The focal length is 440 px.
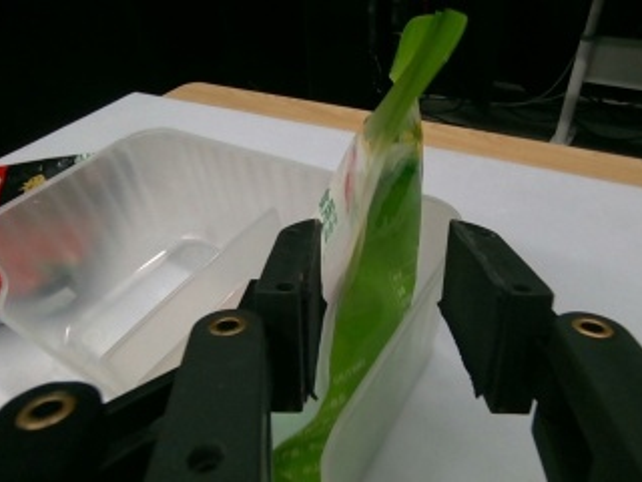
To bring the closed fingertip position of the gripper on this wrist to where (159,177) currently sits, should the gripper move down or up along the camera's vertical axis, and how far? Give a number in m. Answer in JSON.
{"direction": "up", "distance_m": 0.051}

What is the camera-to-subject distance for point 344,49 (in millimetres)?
1484

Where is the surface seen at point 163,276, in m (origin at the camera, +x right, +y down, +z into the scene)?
(-0.114, 0.026, 0.324)

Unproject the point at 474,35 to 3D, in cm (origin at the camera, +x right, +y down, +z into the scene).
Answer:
(54.2, -72.5, 150.0)

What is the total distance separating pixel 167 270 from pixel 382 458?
20.4cm

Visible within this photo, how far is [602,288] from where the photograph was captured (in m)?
0.264

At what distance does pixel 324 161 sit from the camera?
1.368 ft

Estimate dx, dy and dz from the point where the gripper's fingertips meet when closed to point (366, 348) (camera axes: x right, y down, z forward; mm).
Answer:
(1, 33, 47)

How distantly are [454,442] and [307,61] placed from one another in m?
1.505

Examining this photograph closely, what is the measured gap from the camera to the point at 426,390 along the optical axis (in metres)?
0.230

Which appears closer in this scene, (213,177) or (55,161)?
(213,177)

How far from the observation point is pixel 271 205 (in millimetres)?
271

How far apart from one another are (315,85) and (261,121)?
114.4cm

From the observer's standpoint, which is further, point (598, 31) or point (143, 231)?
point (598, 31)

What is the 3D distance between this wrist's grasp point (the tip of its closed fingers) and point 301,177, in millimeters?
140

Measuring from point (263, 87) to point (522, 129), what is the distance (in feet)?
3.337

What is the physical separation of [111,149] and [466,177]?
27.3 centimetres

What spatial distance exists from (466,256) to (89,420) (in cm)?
7.0

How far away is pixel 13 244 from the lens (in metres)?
0.258

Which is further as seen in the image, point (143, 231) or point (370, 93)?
point (370, 93)

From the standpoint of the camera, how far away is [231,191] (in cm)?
29.0

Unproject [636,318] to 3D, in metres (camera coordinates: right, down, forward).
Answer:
(0.186, 0.045, 0.244)

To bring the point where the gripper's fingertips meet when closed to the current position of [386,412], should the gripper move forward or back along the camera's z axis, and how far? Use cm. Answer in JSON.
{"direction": "forward", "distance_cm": 7.7}

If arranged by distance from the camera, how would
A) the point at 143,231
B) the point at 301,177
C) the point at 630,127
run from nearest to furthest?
the point at 301,177
the point at 143,231
the point at 630,127

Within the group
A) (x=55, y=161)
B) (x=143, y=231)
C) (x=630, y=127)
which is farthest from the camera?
(x=630, y=127)

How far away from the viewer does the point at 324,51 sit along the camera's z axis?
4.870ft

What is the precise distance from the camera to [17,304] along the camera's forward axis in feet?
0.860
